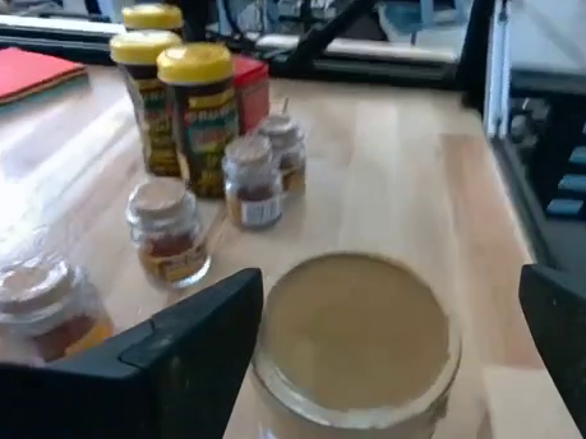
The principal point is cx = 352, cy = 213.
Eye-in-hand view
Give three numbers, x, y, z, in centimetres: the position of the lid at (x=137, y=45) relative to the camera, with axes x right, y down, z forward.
(-14.8, -11.6, 28.3)
